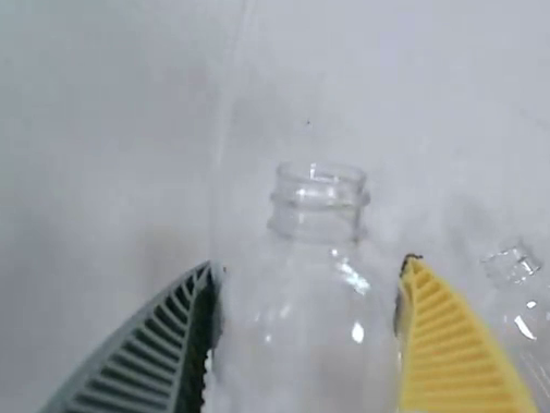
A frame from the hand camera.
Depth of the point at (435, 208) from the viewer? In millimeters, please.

211

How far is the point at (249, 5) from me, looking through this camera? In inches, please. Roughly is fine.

9

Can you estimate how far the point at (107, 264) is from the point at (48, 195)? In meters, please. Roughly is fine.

0.04

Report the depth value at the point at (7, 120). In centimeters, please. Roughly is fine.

21

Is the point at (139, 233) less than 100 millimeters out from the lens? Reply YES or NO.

NO.

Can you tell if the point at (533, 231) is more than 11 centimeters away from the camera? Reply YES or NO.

YES.

